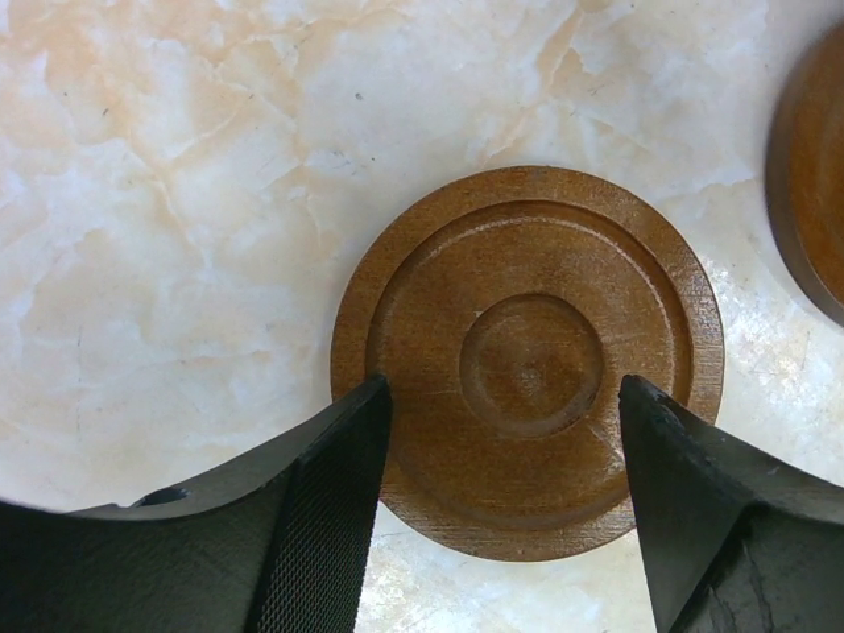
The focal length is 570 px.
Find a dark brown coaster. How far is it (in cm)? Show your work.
Location: (530, 290)
Edge pixels: (402, 517), (641, 202)
Apparent span = √((641 - 402)² + (517 - 202)²) = 395 px
Actual span ≈ 11.2 cm
Distance from the camera = focal length × actual span / apparent span = 570 × 11.2 / 395 = 16.2 cm
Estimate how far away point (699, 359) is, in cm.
16.4
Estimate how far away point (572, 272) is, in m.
0.160
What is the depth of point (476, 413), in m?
0.161
